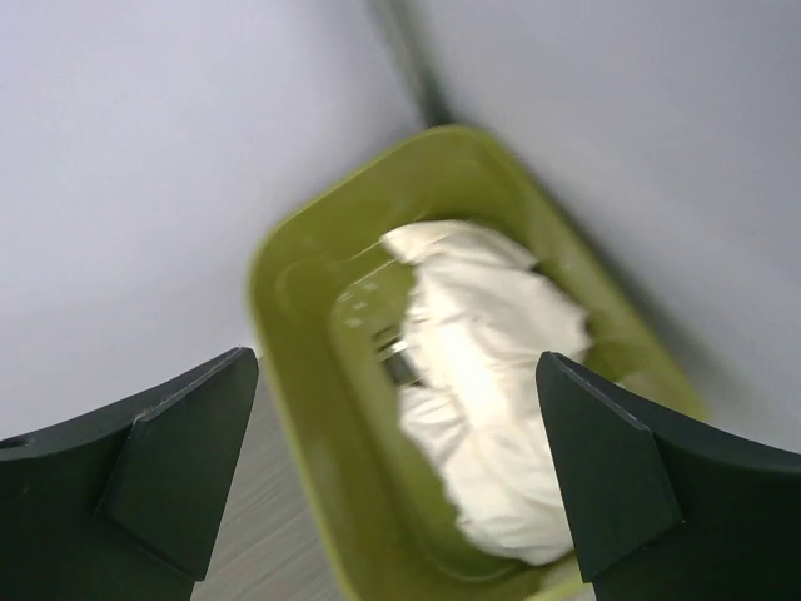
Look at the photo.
<question>Which way to the cloth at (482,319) from the tool tip, left or right?</question>
<answer>Right</answer>
<question>How far must the end effector move forward until its tips are level with the cloth?</question>
<answer>About 20.4 cm</answer>
